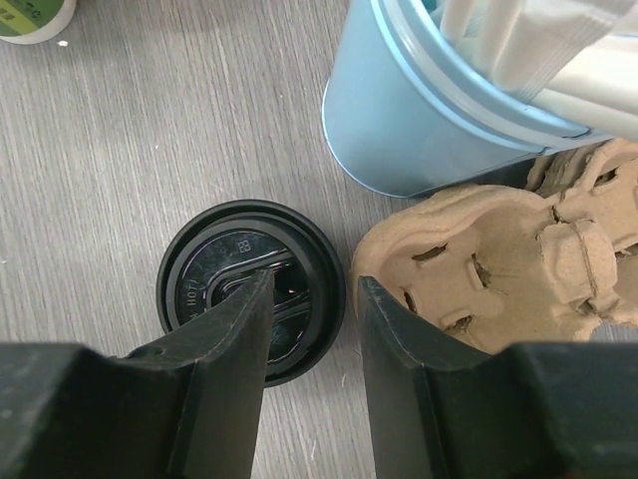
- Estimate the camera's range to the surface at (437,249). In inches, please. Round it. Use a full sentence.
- Along the camera's viewing axis, the surface at (437,249) is 8 inches out.
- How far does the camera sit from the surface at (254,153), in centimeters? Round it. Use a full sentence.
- Looking through the camera, the surface at (254,153) is about 24 centimeters away.
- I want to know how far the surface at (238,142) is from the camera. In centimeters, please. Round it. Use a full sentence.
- In camera coordinates, the surface at (238,142) has a depth of 24 centimeters.
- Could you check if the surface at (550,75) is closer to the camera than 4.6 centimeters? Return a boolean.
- false
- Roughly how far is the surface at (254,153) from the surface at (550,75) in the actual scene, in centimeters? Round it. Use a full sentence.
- A straight line from the surface at (254,153) to the surface at (550,75) would be 18 centimeters long.
